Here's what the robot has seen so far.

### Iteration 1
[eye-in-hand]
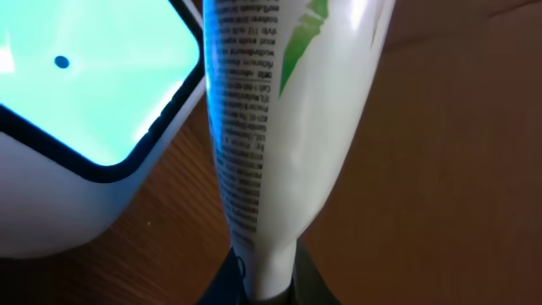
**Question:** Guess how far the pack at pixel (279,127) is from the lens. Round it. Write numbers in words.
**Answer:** six centimetres

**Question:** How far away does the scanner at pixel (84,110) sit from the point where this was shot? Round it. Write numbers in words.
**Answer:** ten centimetres

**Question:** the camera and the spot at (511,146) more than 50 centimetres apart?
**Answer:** no


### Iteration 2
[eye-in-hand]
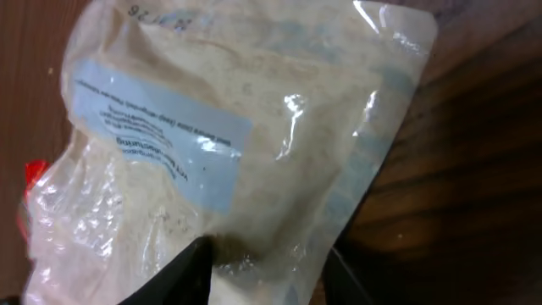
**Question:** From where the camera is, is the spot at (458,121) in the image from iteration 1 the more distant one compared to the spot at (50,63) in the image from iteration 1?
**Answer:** yes

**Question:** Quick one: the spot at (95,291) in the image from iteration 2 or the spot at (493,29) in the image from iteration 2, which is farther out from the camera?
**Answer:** the spot at (95,291) in the image from iteration 2


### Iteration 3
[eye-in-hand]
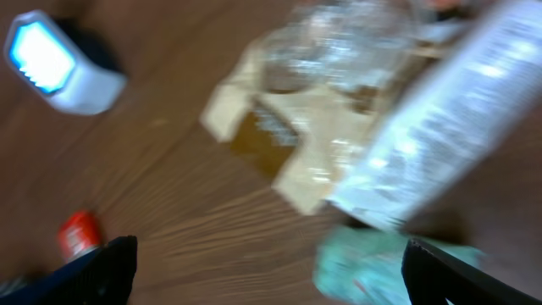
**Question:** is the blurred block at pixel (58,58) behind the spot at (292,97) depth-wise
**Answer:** yes

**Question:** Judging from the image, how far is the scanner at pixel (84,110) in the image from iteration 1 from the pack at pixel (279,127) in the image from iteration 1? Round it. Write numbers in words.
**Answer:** eight centimetres

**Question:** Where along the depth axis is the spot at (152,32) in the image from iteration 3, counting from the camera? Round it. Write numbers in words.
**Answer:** thirty-seven centimetres

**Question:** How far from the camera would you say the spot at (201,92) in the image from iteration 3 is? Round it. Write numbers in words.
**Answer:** thirty-four centimetres

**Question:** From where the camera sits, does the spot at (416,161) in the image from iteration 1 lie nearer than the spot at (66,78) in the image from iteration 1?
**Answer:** no

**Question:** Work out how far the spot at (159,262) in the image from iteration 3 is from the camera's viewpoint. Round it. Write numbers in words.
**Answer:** forty-two centimetres

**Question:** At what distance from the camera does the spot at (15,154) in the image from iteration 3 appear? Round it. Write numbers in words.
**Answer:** sixty-three centimetres

